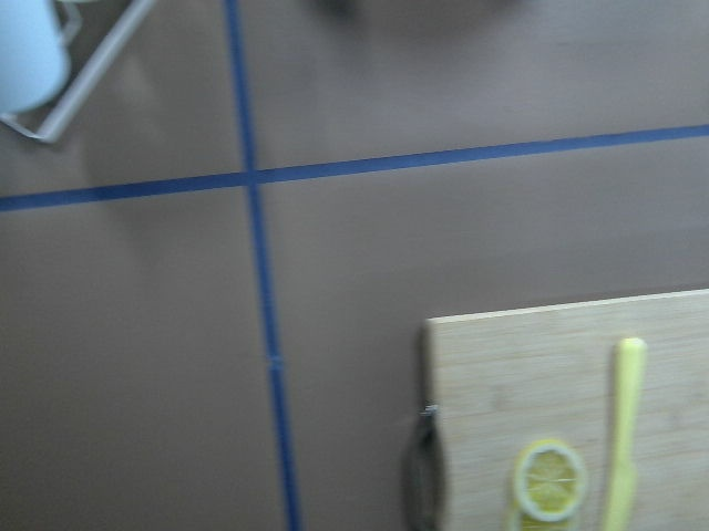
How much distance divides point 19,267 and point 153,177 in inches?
4.25

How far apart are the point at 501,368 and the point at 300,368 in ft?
0.499

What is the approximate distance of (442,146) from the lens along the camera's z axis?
40.2 cm

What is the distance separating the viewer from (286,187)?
38.1cm

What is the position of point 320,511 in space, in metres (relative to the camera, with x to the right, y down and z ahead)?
(-0.026, 0.181, 0.384)

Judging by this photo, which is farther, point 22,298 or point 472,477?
point 472,477

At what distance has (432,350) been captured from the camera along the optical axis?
0.387m

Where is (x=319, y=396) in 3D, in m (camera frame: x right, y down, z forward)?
(-0.026, 0.096, 0.385)

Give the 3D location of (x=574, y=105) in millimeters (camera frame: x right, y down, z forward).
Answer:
(179, -134, 421)

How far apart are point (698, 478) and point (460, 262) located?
0.267 m

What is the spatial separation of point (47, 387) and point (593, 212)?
1.418 feet

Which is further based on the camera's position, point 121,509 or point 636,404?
point 636,404

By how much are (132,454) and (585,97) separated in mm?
444

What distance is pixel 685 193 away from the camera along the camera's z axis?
43.6 cm

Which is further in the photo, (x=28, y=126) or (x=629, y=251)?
(x=629, y=251)

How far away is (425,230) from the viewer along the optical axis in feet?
1.311

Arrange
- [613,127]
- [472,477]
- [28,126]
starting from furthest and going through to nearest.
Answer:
[613,127] > [472,477] > [28,126]

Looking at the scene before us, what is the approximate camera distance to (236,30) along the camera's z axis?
376mm

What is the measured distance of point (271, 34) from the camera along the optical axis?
1.247 ft

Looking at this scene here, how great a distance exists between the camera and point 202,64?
371 mm

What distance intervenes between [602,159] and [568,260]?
0.089 m

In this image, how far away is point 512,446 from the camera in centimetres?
39.5

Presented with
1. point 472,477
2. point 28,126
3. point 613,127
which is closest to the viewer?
point 28,126
